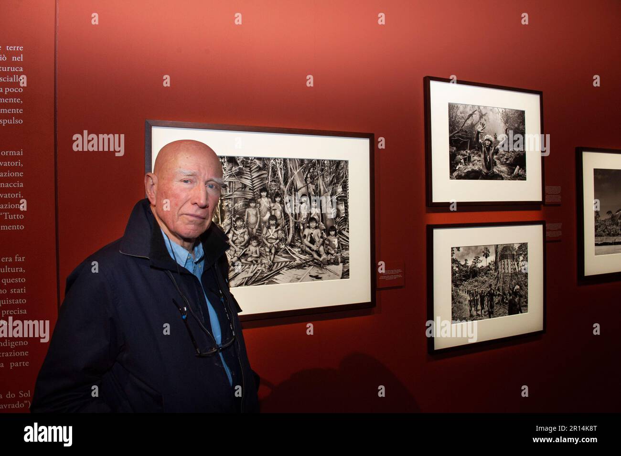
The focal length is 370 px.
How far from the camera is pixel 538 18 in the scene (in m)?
2.61

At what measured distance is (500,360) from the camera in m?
2.53

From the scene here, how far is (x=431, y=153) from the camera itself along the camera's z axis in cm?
226

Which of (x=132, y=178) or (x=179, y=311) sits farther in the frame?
(x=132, y=178)

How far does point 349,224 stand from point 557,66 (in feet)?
6.68

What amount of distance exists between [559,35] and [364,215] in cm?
208

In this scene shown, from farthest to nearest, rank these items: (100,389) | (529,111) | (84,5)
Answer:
1. (529,111)
2. (84,5)
3. (100,389)

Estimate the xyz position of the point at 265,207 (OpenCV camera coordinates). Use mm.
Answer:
(-227, -105, 1883)

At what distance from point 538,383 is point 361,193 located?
1.95 metres

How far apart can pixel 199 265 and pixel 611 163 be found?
3.16 meters

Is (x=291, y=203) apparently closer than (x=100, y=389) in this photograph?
No

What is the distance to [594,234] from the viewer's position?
2793mm

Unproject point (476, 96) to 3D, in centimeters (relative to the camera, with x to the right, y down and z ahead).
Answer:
(107, -85, 238)

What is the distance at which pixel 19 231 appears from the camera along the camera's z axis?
5.21 ft

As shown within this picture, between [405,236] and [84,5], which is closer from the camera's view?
[84,5]

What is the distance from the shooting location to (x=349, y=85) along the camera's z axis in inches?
82.6

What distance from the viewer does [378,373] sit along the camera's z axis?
219cm

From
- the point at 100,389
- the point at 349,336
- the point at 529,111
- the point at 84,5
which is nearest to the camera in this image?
the point at 100,389

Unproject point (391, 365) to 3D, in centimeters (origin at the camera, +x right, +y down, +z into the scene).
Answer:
(49, 83, 223)

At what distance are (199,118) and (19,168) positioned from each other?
792 mm

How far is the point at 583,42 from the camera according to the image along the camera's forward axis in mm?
2777

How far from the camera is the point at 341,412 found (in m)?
2.08

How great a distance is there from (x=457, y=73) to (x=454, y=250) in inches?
44.4
